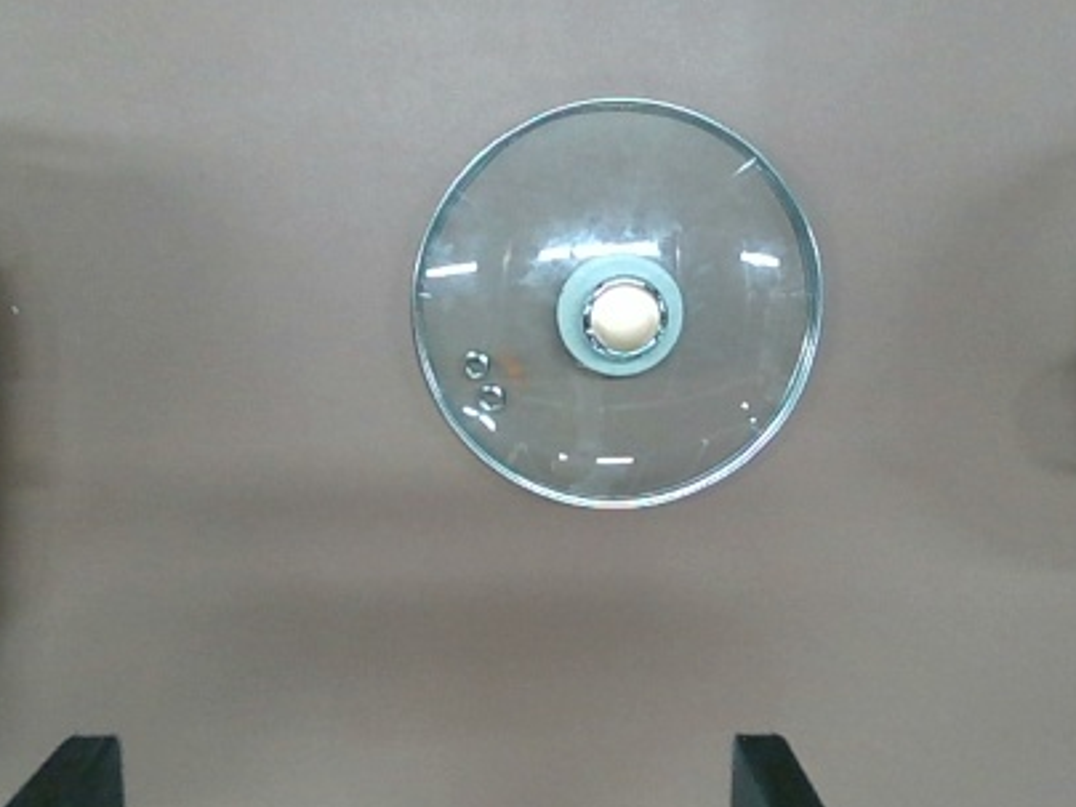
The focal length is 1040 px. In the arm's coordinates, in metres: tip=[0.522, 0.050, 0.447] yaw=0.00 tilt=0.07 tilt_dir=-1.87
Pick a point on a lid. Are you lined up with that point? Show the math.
Lid: at (613, 291)
Spot straight below the gripper: (494, 356)
Gap right in the image ≈ 0.066 m
Gap up in the image ≈ 0.040 m
Image right, in the arm's axes = (cos(yaw), sin(yaw)) = (cos(0.00), sin(0.00)) = (1.000, 0.000)
Image up, in the arm's axes = (-sin(yaw), cos(yaw)) = (0.000, 1.000)
Move = gap right × image right + gap up × image up = 0.066 × (1.000, 0.000) + 0.040 × (0.000, 1.000) = (0.066, 0.040) m
Target = tip + move = (0.522, 0.050) + (0.066, 0.040) = (0.588, 0.090) m
Distance to move = √(0.066² + 0.040²) = 0.077 m
Lined up (within 0.02 m)? 0.077 ≥ 0.02, so no
